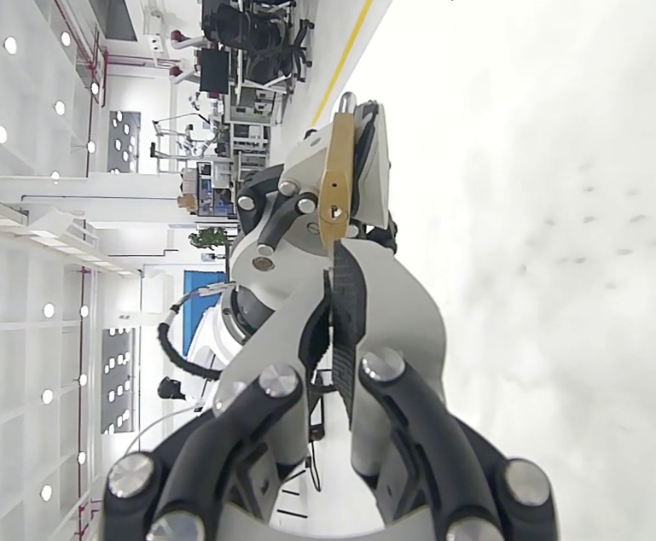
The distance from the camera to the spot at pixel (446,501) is 3.2 inches.
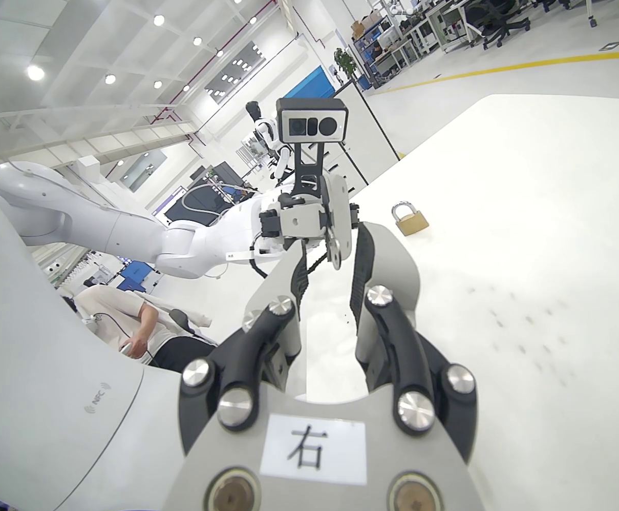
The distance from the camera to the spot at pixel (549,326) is 7.8 inches.
